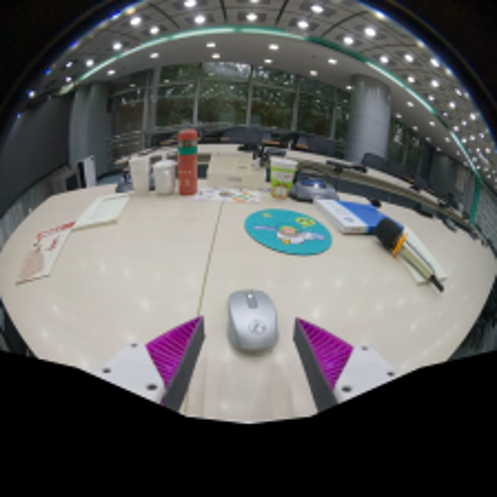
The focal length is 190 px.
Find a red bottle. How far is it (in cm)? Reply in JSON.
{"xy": [189, 138], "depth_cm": 52.0}
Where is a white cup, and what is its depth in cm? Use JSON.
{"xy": [138, 167], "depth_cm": 54.7}
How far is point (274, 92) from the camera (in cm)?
387.3
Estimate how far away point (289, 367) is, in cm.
19.6
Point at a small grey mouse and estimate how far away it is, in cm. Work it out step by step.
Location: (251, 313)
Endpoints: (229, 320), (276, 320)
Size in pixels = 276 - 229 = 47 px
True size ≈ 5.5 cm
Depth = focal length * true size / size in pixels = 190 * 5.5 / 47 = 22.2 cm
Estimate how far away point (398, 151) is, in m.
3.800
